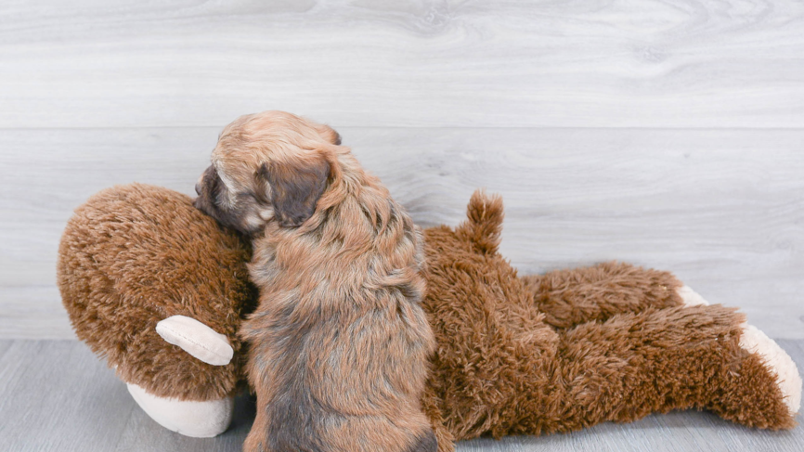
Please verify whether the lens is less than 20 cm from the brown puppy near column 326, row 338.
no

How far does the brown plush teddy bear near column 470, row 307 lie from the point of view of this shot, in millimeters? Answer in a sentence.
The z-distance from the camera to the brown plush teddy bear near column 470, row 307 is 563 mm.

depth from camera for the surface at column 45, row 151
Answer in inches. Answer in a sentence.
The distance from the camera to the surface at column 45, row 151 is 25 in.

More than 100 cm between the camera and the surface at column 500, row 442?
no

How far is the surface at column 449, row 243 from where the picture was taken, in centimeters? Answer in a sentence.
The surface at column 449, row 243 has a depth from the camera of 59 cm.

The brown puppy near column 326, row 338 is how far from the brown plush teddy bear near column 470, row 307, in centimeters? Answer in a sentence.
The distance from the brown plush teddy bear near column 470, row 307 to the brown puppy near column 326, row 338 is 12 cm.

